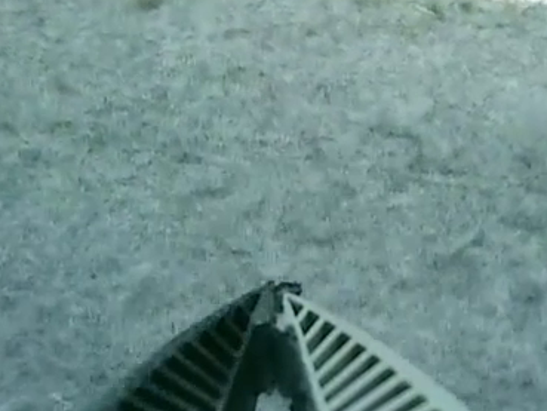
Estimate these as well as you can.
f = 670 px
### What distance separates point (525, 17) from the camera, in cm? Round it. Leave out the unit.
28

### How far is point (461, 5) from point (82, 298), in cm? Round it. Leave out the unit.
19

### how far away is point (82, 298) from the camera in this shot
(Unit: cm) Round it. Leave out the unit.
22

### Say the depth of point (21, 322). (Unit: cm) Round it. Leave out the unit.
21

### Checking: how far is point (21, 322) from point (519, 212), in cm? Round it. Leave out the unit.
17

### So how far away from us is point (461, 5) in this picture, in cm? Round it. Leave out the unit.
28

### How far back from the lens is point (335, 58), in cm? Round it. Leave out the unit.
27

